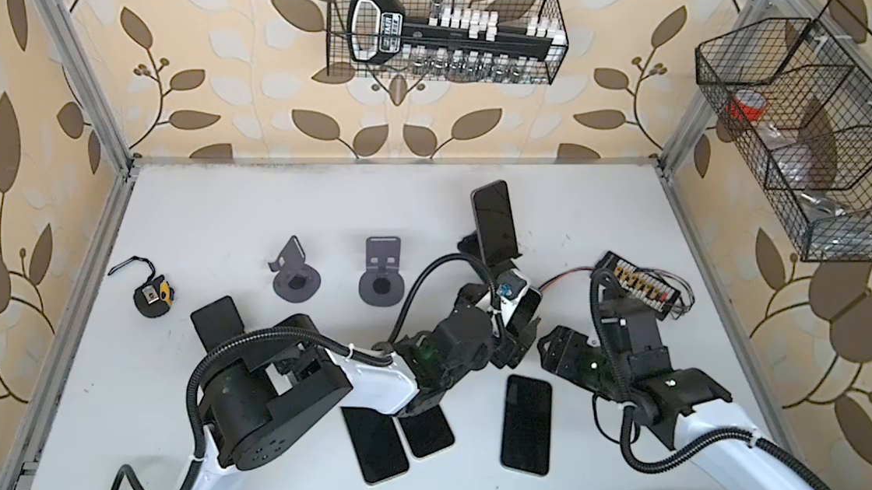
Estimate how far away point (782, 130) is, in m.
0.849
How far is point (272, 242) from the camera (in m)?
0.984
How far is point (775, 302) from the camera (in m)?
0.964
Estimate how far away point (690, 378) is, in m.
0.611
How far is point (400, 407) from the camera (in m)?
0.677
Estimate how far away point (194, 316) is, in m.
0.870
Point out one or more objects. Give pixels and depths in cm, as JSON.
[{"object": "red capped item in basket", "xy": [754, 106], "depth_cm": 89.4}, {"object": "yellow black tape measure", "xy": [159, 294], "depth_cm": 98.8}, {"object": "black circuit board with wires", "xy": [664, 288], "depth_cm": 101.2}, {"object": "black square phone stand", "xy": [218, 322], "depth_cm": 88.1}]
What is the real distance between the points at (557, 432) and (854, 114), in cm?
59.6
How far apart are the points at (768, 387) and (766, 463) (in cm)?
56.9
